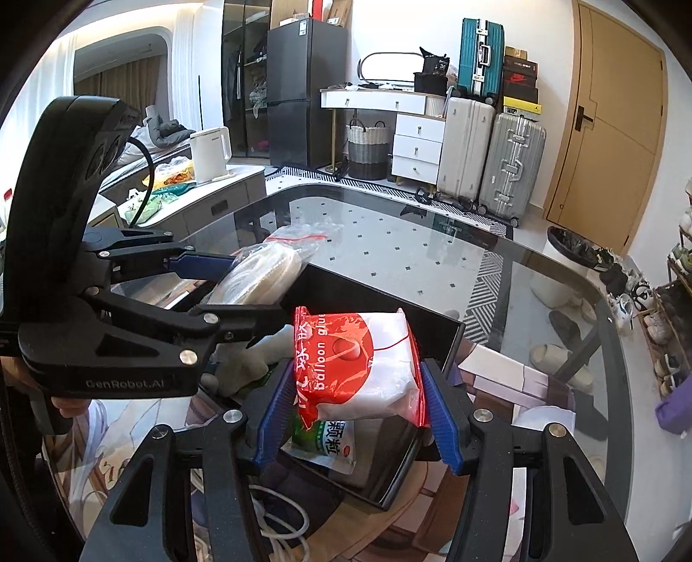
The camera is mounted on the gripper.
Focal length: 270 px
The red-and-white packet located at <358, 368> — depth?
~10.4 cm.
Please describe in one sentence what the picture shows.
A black gripper with blue pads holds a red-and-white packet over a black tray on a glass-topped table, while another gripper holds a pale packet, in a room with suitcases, a white dressing table, a dark refrigerator and a closed door.
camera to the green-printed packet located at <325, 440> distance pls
~12.1 cm.
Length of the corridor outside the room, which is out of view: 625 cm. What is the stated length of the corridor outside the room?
The stated length of the corridor is 625 cm.
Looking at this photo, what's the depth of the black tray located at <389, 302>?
~17.5 cm.
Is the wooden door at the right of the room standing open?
No, the wooden door is closed.
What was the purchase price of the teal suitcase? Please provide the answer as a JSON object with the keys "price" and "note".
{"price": null, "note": "The price of the teal suitcase cannot be determined from the photo."}
